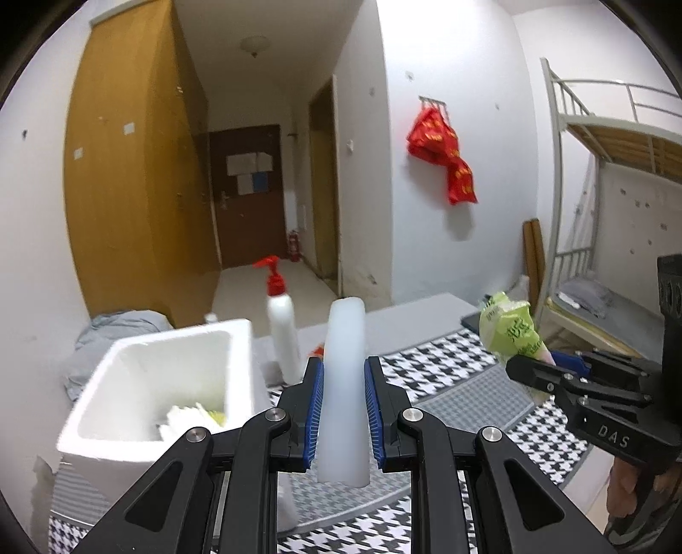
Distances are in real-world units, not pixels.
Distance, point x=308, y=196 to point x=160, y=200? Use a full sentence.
Going straight from point x=308, y=196 to point x=160, y=200 covers 1.925 metres.
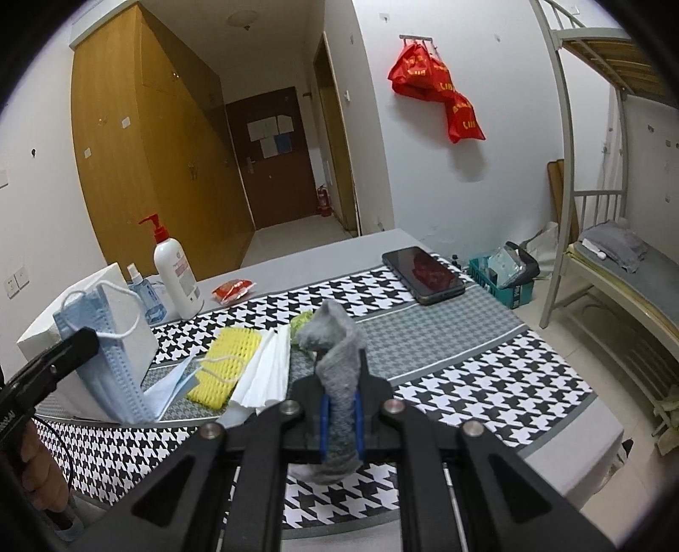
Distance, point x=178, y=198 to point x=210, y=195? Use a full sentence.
Going straight from point x=178, y=198 to point x=210, y=195 covers 0.711 metres.
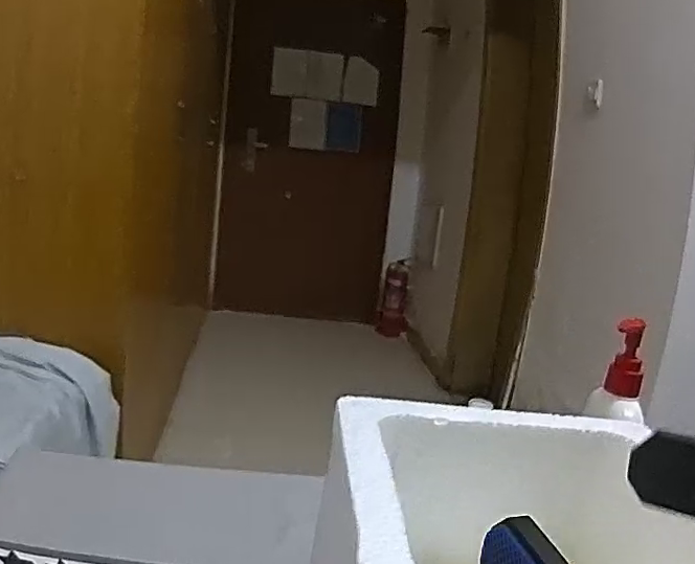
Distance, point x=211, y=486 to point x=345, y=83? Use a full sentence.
Going straight from point x=211, y=486 to point x=345, y=83 covers 3.561 metres.
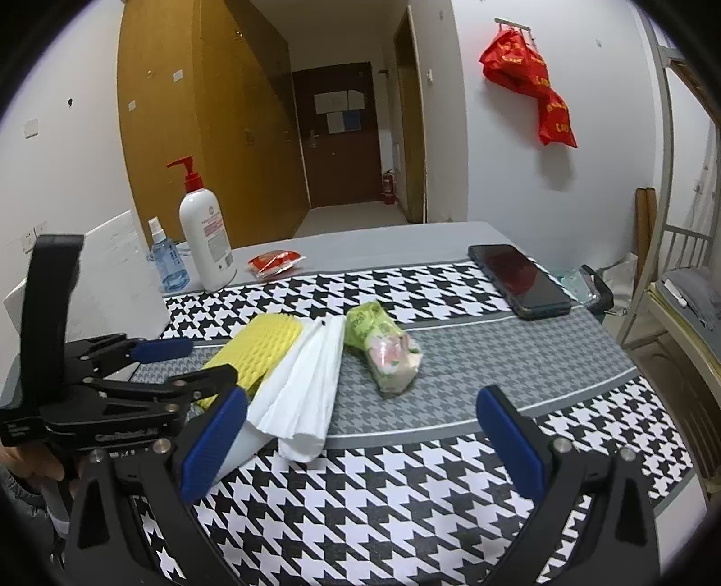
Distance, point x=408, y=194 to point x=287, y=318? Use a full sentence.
Going straight from point x=408, y=194 to point x=287, y=318 covers 2.687 metres.
